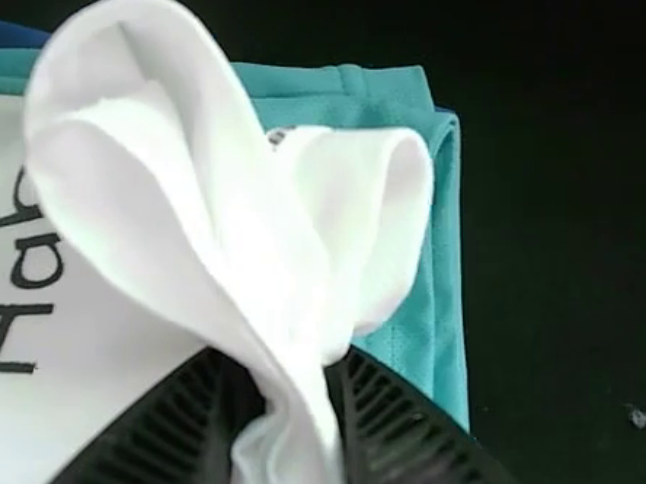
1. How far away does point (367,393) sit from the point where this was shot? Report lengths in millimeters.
109 millimeters
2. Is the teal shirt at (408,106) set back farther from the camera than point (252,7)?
no
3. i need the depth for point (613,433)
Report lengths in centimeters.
23.5 centimeters
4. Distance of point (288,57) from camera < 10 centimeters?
no
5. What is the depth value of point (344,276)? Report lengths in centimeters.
12.3 centimeters
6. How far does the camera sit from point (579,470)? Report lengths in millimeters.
228 millimeters
